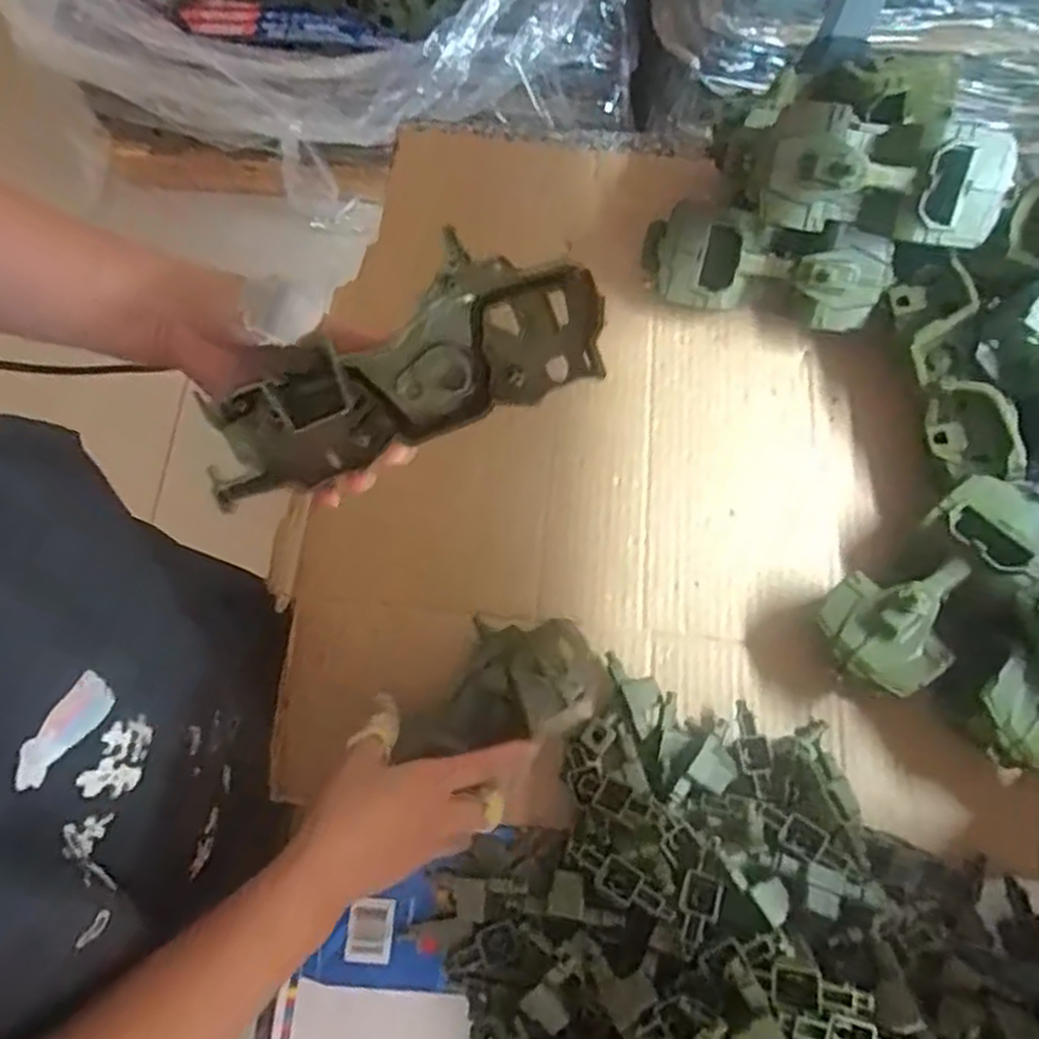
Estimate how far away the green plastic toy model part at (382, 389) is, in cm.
34.5
